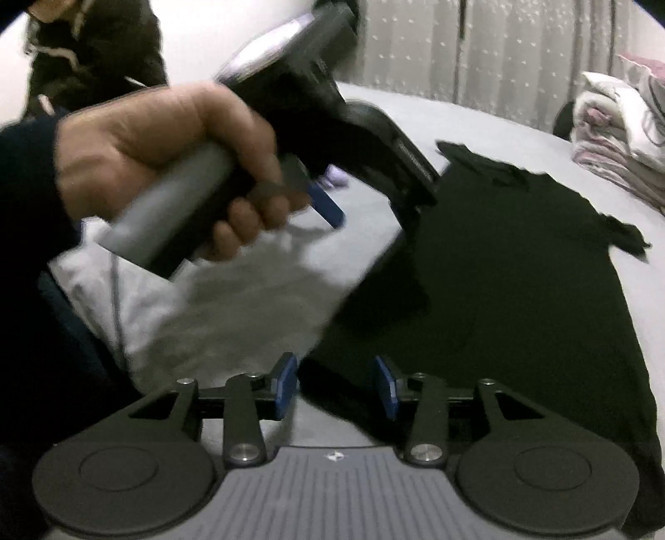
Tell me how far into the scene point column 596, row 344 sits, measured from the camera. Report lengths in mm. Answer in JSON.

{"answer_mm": 191}

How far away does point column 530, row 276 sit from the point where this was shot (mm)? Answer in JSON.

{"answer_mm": 258}

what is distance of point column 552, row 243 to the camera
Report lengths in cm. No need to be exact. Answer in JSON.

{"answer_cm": 31}

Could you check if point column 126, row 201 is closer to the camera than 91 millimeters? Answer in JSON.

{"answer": false}

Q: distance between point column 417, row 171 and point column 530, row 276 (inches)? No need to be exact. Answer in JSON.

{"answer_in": 7}

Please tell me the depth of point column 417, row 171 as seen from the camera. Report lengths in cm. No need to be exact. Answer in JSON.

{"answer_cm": 17}

